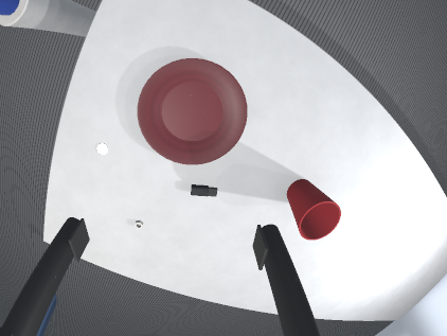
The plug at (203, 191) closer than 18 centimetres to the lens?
no
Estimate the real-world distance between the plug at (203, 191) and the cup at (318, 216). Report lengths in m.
0.227 metres
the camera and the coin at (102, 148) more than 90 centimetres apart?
no
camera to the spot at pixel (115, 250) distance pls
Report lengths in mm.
480 millimetres
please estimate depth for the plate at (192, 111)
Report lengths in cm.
36.9 centimetres
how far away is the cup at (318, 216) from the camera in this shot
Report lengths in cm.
42.5 centimetres
